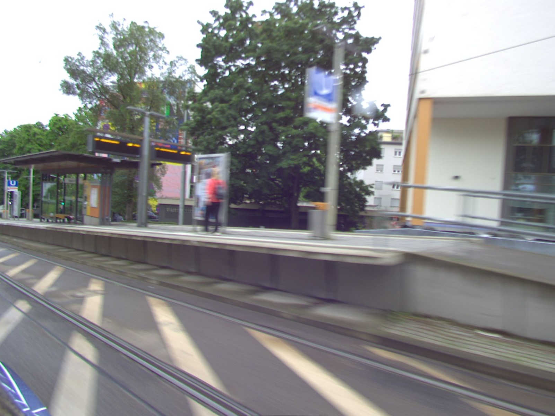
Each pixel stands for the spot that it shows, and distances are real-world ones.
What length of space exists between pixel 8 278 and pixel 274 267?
10297 millimetres

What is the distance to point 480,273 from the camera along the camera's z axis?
4787 mm

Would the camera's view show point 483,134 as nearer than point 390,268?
No

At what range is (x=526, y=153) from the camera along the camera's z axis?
1554 centimetres

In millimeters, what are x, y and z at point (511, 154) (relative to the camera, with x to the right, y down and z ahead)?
(10787, -2415, 15703)

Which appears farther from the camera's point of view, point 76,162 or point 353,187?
point 76,162

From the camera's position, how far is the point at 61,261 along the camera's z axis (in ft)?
47.1

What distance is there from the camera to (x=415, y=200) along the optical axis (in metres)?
17.0

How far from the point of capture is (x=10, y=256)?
17.7 metres

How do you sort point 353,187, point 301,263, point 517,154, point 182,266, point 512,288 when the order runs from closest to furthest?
1. point 512,288
2. point 301,263
3. point 182,266
4. point 517,154
5. point 353,187

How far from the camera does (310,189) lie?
30557 mm

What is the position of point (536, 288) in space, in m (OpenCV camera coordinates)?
(3.34, 1.01, 4.38)

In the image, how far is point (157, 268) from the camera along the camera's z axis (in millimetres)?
8919

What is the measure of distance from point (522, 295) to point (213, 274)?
5.38 m

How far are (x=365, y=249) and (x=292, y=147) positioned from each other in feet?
44.3

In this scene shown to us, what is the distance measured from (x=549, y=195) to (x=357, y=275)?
16.2m

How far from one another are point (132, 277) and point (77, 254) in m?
4.51

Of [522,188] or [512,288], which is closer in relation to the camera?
[512,288]

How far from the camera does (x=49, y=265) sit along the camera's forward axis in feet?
45.3

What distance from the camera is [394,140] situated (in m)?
58.3

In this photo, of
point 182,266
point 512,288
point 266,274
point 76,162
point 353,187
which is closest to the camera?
point 512,288

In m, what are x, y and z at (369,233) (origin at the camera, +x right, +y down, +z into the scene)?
(9.14, 2.43, 34.21)

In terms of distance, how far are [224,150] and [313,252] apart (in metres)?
15.5
